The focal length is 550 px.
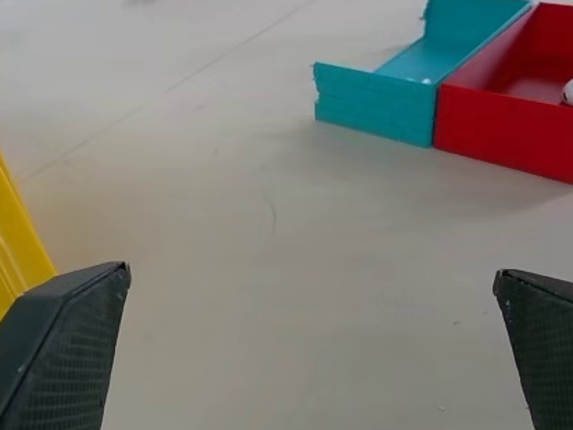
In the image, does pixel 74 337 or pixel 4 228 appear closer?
pixel 74 337

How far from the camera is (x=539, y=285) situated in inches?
3.50

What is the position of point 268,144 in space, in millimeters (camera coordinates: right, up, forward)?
(-11, 41, 330)

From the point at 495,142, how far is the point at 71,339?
252 millimetres

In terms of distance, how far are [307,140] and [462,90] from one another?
3.69 inches

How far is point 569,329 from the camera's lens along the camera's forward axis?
7.7 cm

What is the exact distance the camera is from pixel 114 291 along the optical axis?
0.296ft

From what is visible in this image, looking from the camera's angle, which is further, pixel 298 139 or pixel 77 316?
pixel 298 139

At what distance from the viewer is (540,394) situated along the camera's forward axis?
84 millimetres

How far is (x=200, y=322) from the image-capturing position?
0.217 metres

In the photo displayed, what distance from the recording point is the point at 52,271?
0.195 metres

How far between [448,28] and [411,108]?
0.129 metres

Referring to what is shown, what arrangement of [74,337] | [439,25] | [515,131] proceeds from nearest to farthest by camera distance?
[74,337] < [515,131] < [439,25]

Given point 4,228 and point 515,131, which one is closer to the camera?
point 4,228

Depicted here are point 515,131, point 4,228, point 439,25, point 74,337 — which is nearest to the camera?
point 74,337

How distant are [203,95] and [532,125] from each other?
0.225 meters

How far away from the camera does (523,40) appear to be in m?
0.359

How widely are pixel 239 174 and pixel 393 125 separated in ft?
0.298

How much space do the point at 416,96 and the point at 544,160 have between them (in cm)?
7.1

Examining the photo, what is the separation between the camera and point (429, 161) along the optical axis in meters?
0.298

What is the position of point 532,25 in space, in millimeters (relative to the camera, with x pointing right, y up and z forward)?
(158, 122, 362)

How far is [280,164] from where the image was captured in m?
0.311

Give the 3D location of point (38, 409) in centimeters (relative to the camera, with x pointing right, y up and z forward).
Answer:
(-2.9, -2.3, 6.2)
